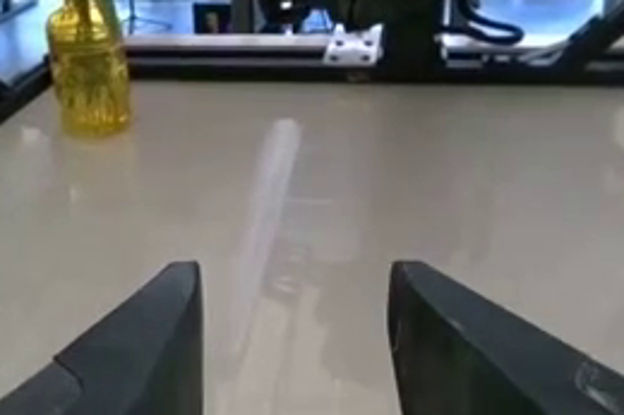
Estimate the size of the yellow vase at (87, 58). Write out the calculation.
True span: about 10.8 cm
Edge pixels: (81, 6), (98, 135)
Apparent span = sqrt((98 - 81)^2 + (135 - 6)^2) = 130 px
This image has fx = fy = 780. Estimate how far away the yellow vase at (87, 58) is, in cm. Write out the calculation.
Depth = focal length * true span / apparent span = 780 * 10.8 / 130 = 64.8 cm
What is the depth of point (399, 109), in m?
0.675
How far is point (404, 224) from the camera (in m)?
0.489
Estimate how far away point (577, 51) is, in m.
0.695
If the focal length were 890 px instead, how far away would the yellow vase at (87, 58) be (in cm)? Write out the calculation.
Depth = focal length * true span / apparent span = 890 * 10.8 / 130 = 73.9 cm
